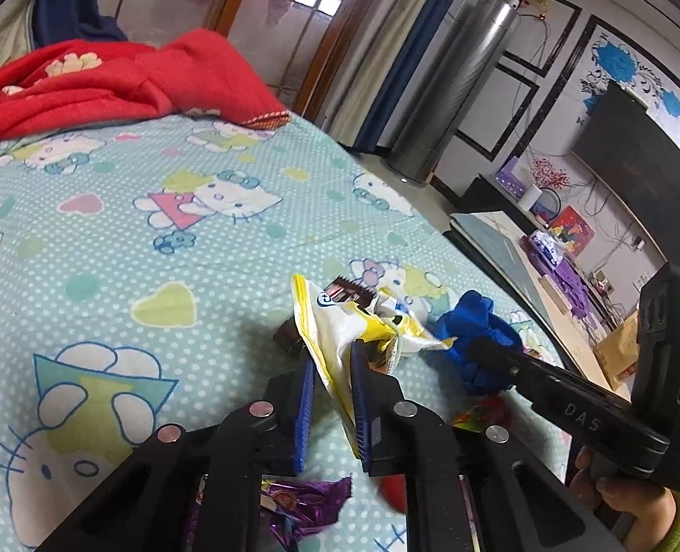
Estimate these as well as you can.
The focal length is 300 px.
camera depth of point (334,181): 339 mm.
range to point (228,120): 341 mm.
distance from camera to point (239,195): 241 mm.
